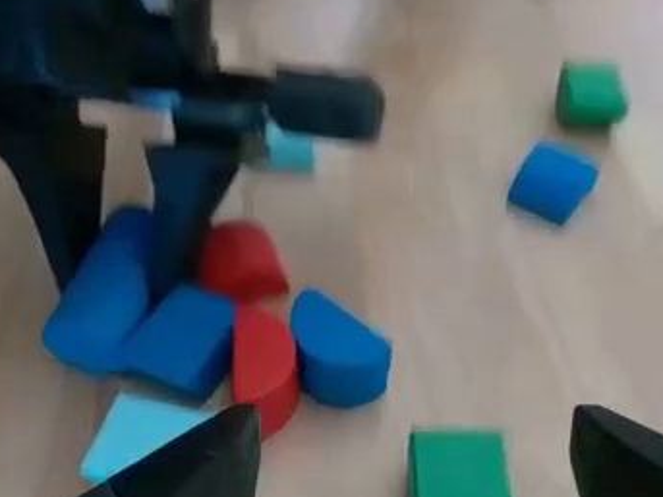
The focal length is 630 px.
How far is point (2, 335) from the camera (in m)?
0.242
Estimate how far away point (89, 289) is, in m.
0.222
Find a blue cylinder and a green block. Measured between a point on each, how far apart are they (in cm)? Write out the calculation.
Blue cylinder: at (557, 175), depth ≈ 28.2 cm
Green block: at (459, 470), depth ≈ 19.2 cm
Difference across the image ≈ 12.6 cm
Depth difference = 28.2 - 19.2 = 9.0 cm
Straight-line distance = √(difference across the image² + depth difference²) = √(12.6² + 9.0²) = 15.5 cm
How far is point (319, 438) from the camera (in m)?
0.220
